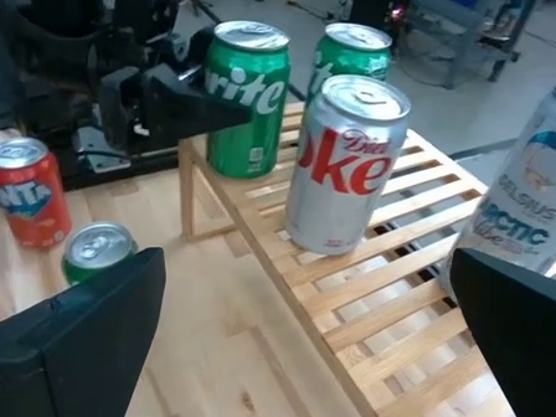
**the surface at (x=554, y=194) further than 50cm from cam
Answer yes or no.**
no

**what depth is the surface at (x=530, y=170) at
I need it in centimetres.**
I'd say 21.9cm.

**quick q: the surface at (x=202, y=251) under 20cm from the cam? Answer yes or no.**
no

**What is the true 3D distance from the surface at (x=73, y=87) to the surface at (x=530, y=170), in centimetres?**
approx 36.1cm

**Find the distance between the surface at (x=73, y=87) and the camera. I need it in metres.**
It's about 0.357m away.

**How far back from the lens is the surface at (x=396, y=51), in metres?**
3.437m.

